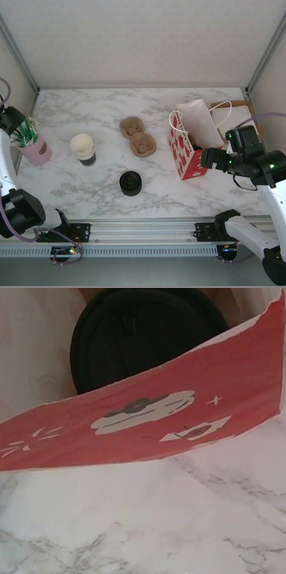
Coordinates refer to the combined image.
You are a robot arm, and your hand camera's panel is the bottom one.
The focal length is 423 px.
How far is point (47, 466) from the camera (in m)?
0.174
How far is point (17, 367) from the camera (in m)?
0.195
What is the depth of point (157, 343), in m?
0.215
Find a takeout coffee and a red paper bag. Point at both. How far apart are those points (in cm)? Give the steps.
Takeout coffee: pixel (144, 331), depth ≈ 21.4 cm
Red paper bag: pixel (184, 413), depth ≈ 17.7 cm
Gap in the image plane ≈ 4.9 cm
Depth gap = 21.4 - 17.7 = 3.7 cm
Straight-line distance = √(gap in the image plane² + depth gap²) = √(4.9² + 3.7²) = 6.1 cm
